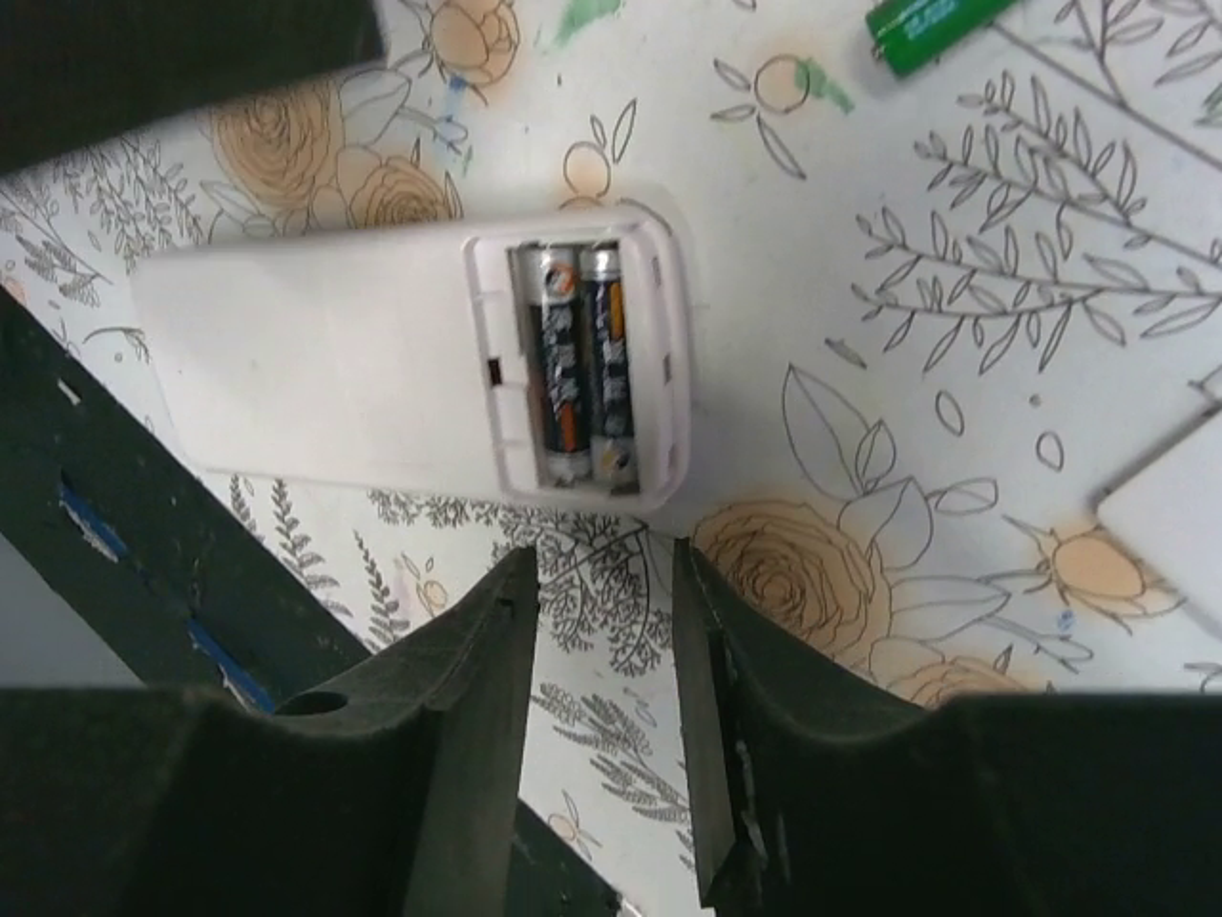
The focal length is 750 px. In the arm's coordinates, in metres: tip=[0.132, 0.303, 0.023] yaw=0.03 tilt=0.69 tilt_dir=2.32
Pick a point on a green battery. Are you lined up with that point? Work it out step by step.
Green battery: pixel (913, 29)
Spot straight below the gripper: (627, 542)
Error right in the image ≈ 0.046 m
Error up in the image ≈ 0.090 m
Image right, in the arm's axes = (cos(yaw), sin(yaw)) = (cos(0.03), sin(0.03)) = (1.000, 0.030)
Image up, in the arm's axes = (-sin(yaw), cos(yaw)) = (-0.030, 1.000)
Move = error right × image right + error up × image up = 0.046 × (1.000, 0.030) + 0.090 × (-0.030, 1.000) = (0.043, 0.091) m
New position = tip + move = (0.132, 0.303) + (0.043, 0.091) = (0.175, 0.394) m
Length of the move = √(0.043² + 0.091²) = 0.101 m
Lined up (within 0.02 m)? 0.101 ≥ 0.02, so no
